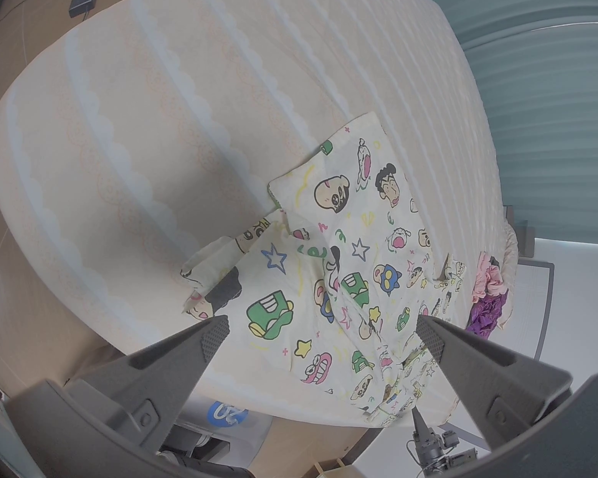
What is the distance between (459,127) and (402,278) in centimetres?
51.4

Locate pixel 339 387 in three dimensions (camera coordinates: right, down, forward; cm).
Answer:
(5.1, 20.8, 23.8)

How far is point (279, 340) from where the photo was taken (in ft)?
0.579

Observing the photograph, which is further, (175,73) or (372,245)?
(372,245)

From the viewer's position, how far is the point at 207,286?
0.469 ft

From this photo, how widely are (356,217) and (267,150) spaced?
0.409 ft

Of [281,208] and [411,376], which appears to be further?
[411,376]

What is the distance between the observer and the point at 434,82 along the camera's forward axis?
13.20 inches

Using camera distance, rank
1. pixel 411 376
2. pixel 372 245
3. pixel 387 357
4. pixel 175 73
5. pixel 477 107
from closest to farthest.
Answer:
pixel 175 73 < pixel 372 245 < pixel 387 357 < pixel 411 376 < pixel 477 107

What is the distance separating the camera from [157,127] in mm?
128

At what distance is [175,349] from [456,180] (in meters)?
0.595

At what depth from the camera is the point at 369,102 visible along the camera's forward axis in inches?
9.15

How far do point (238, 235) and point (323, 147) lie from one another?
128mm

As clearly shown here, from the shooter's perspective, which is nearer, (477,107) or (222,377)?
(222,377)

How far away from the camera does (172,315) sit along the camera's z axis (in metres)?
0.149

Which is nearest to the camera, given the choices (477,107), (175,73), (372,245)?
(175,73)

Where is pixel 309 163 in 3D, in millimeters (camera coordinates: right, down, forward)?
(10, -75, 188)

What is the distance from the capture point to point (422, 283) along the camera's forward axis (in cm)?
33.8

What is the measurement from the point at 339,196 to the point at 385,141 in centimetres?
12.0

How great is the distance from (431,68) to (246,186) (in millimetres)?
564

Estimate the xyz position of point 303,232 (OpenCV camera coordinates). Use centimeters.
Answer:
(0.3, -0.6, 17.4)

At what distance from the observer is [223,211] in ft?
0.537

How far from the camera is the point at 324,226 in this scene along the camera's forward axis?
0.202 metres
